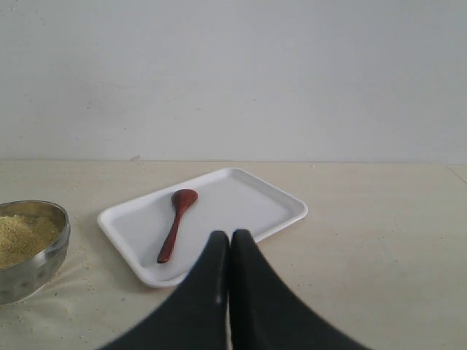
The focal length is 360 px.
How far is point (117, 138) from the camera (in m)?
0.700
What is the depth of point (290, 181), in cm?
62.5
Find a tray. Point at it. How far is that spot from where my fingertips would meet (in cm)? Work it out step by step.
Where the fingertips would meet: pixel (230, 254), depth ≈ 12.0 cm
Tray: pixel (284, 208), depth ≈ 54.7 cm
Ahead = object depth − fingertip depth = 54.7 − 12.0 = 42.7 cm
Right of the fingertips ≈ 8.1 cm
Down from the fingertips ≈ 4.2 cm
Total distance = √(ahead² + right² + down²) = √(42.7² + 8.1² + 4.2²) = 43.7 cm
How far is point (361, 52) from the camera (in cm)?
60.3
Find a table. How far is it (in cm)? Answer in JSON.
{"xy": [379, 241], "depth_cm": 47.3}
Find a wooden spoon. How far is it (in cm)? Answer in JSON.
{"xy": [176, 222], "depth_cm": 50.4}
